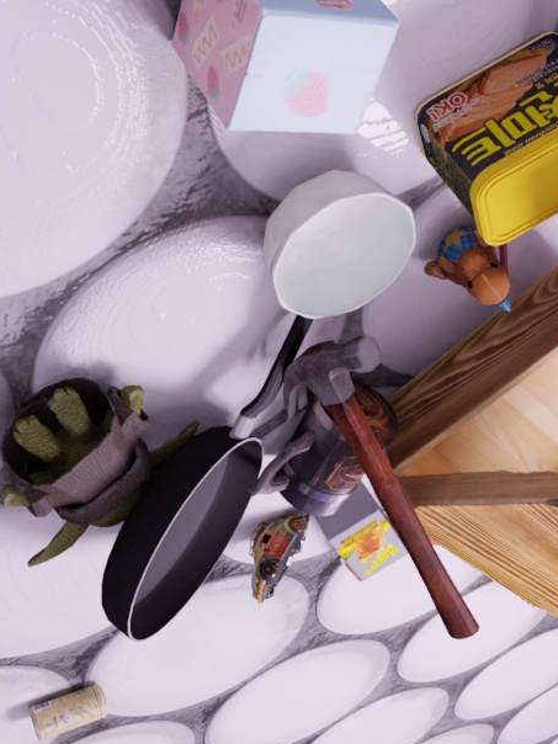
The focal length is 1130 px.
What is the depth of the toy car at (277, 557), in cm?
115.5
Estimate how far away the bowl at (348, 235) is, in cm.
84.0
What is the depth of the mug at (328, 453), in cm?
103.0
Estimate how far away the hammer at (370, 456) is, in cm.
95.8
